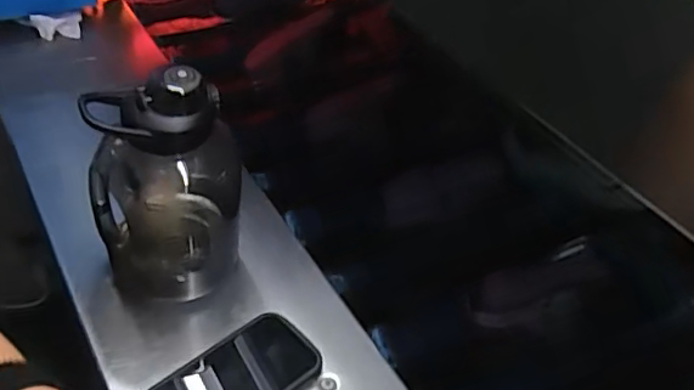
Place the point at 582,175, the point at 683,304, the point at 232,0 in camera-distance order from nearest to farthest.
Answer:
the point at 683,304 < the point at 582,175 < the point at 232,0

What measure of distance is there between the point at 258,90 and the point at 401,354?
522 millimetres

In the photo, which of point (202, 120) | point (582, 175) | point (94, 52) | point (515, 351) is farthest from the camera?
point (94, 52)

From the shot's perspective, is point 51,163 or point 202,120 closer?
point 202,120

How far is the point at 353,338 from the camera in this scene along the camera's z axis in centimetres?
66.4

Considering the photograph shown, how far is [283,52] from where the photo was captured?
3.550ft

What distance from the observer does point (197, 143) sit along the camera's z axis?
55.4 centimetres

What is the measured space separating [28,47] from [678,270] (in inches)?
36.91

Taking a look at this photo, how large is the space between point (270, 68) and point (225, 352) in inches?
23.12

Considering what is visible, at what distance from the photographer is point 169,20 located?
123.2 centimetres

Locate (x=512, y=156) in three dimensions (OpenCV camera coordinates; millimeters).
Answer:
(208, -49, 883)

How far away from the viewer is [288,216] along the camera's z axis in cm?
79.3

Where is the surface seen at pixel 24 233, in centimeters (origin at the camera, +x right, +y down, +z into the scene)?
(-57.3, 6.9, 116.4)

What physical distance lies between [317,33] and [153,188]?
55.4 cm

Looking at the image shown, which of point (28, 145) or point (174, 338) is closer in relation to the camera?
point (174, 338)

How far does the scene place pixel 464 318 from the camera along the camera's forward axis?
2.279 ft

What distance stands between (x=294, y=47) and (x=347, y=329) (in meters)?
0.56

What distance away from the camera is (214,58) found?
1086 mm

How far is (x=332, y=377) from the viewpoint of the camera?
611mm

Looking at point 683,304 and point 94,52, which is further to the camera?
point 94,52

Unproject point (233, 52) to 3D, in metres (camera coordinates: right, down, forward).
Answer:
(-0.184, -0.231, 1.095)

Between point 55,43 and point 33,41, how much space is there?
1.24 inches

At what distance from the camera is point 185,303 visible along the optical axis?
639 millimetres
